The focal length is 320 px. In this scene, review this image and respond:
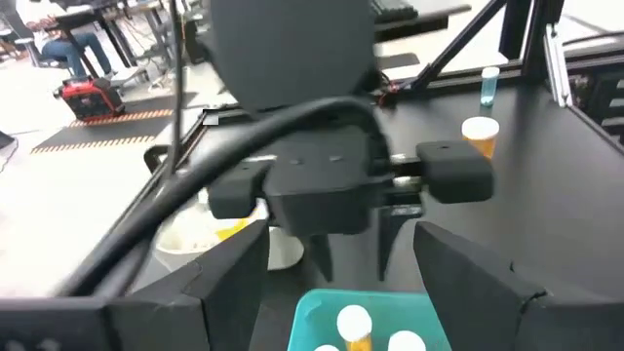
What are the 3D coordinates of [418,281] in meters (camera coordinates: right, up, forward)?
(0.116, -0.114, 0.350)

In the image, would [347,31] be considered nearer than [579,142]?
Yes

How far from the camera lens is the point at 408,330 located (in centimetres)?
28.2

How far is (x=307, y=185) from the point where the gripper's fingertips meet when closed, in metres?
0.037

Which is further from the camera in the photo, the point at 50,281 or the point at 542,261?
the point at 50,281

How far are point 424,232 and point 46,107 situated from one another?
4.976m

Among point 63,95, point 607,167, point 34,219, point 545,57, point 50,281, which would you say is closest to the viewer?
point 607,167

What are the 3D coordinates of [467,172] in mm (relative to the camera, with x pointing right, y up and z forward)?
(86, 4, 178)

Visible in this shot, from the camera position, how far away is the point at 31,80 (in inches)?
155.45

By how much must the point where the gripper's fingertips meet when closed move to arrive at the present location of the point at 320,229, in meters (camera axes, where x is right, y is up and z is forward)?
(-0.008, -0.005, 0.038)

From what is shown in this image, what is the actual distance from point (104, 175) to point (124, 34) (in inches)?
84.64

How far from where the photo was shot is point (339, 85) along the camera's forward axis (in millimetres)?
114

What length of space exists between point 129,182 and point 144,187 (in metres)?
1.928

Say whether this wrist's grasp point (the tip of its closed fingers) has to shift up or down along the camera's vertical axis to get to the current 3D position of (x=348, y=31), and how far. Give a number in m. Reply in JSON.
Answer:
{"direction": "up", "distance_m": 0.070}

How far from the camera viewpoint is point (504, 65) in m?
0.661

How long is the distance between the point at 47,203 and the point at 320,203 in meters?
2.829

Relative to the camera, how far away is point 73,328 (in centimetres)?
3.5

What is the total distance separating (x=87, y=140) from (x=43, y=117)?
1.150m

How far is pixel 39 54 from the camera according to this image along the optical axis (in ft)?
11.097

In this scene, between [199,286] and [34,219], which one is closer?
[199,286]

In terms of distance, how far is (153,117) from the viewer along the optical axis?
3.057 m

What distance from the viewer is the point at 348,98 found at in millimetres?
117

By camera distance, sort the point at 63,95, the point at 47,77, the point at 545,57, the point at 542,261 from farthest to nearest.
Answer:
the point at 47,77 → the point at 63,95 → the point at 545,57 → the point at 542,261

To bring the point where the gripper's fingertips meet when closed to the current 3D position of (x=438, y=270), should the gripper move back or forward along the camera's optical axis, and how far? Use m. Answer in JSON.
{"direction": "back", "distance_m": 0.021}

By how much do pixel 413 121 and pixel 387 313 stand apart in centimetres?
41.5

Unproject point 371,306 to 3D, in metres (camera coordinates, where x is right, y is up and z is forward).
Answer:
(0.051, -0.114, 0.281)

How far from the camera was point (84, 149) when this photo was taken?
2792 millimetres
